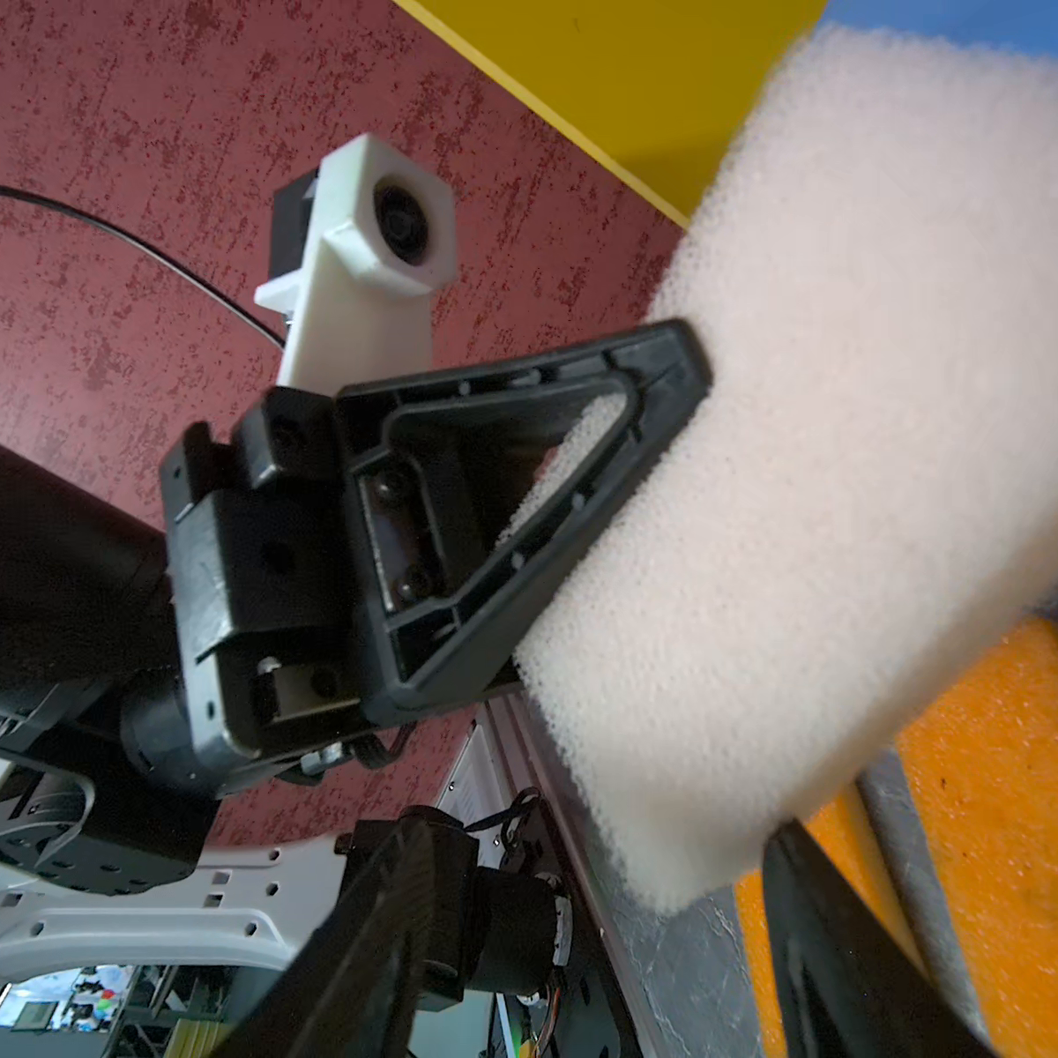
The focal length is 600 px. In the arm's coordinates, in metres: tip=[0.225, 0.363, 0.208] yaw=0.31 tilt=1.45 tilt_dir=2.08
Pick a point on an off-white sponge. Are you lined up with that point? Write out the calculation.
Off-white sponge: pixel (1007, 258)
Spot straight below the gripper: (662, 876)
Gap right in the image ~ 0.092 m
Gap up in the image ~ 0.034 m
Image right, in the arm's axes = (cos(yaw), sin(yaw)) = (cos(0.31), sin(0.31)) = (0.952, 0.305)
Image up, in the arm's axes = (-sin(yaw), cos(yaw)) = (-0.305, 0.952)
Move = gap right * image right + gap up * image up = 0.092 * (0.952, 0.305) + 0.034 * (-0.305, 0.952) = (0.077, 0.060) m
New position = tip + move = (0.225, 0.363) + (0.077, 0.060) = (0.302, 0.423) m
Length of the move = sqrt(0.077**2 + 0.060**2) = 0.098 m
Lined up (within 0.02 m)? 0.098 >= 0.02, so no
